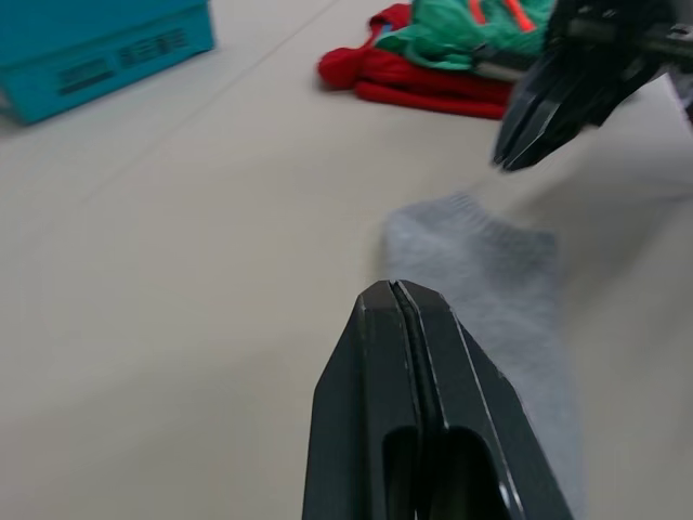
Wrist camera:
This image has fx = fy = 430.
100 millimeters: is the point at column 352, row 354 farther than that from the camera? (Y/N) N.
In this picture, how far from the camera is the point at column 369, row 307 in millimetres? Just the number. 75
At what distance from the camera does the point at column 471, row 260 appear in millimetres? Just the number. 233
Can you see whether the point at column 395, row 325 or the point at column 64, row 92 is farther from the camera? point at column 64, row 92
